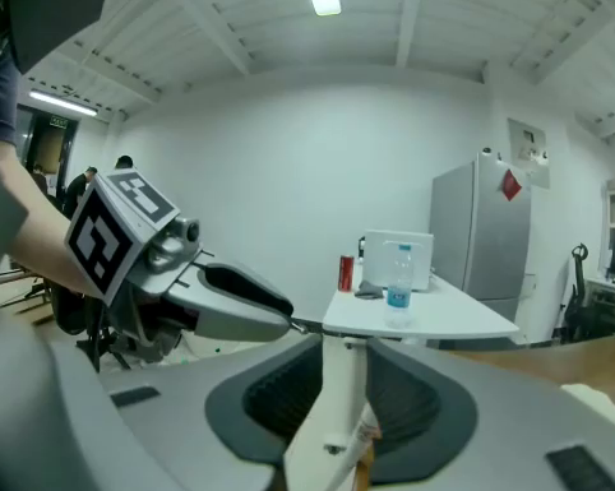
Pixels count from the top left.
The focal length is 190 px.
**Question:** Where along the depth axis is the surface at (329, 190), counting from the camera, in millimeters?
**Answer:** 1650 millimeters or so.

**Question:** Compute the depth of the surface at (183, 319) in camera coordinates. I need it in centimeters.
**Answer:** About 14.1 centimeters from the camera.

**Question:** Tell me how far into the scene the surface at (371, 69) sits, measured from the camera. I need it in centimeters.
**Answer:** It's about 144.3 centimeters away.

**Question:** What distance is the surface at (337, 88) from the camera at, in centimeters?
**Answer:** Maybe 156.1 centimeters.

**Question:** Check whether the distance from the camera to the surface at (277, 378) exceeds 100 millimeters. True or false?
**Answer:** false

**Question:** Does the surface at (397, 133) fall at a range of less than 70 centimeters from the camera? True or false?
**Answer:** false

